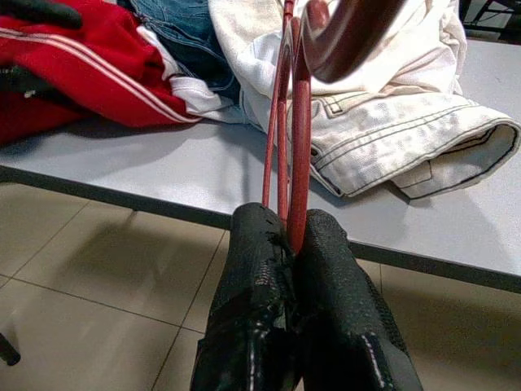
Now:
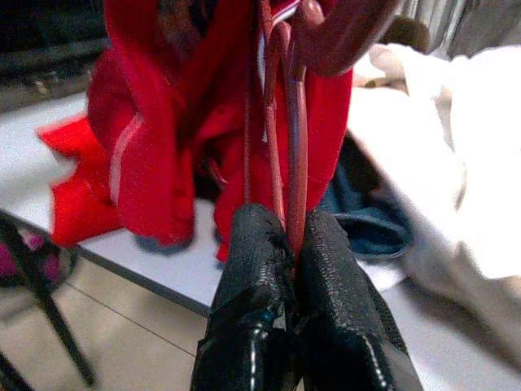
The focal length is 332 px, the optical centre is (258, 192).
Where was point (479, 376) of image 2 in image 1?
[370, 210]
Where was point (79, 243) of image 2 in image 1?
out of view
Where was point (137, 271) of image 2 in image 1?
[38, 169]
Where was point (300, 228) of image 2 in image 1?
on the gripper
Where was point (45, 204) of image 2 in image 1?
out of view
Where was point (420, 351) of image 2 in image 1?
[325, 200]
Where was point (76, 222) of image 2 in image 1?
out of view
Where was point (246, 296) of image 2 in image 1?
on the gripper
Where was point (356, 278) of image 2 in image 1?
on the gripper
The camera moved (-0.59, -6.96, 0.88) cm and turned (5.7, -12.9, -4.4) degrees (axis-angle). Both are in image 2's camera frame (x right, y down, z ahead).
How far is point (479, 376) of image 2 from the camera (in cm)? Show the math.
Match in image 1: (370, 210)
Lens distortion: small
With the camera's turn undone = (370, 210) rotated by (-5.7, 12.9, 4.4) degrees = (460, 260)
Parallax in y = 260 - 376 = -116 px
Pixels from centre = 260 - 192 = 68 px
Depth = (focal length * move down - pixels from centre * move ahead) / parallax = (332 * (-6.96) - 68 * 0.88) / (-116) = (-2310.72 - 59.84) / (-116) = -2370.56 / (-116) = 20.4 cm
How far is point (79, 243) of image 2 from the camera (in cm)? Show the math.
Match in image 1: out of view, so can't triangulate
Depth ~ 30.9 cm
